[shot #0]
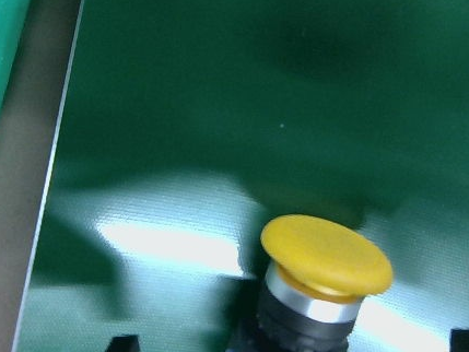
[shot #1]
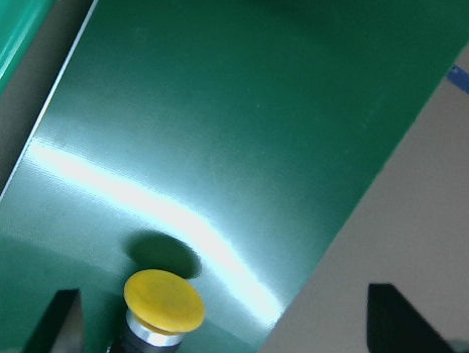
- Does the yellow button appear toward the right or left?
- Left
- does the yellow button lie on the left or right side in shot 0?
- Right
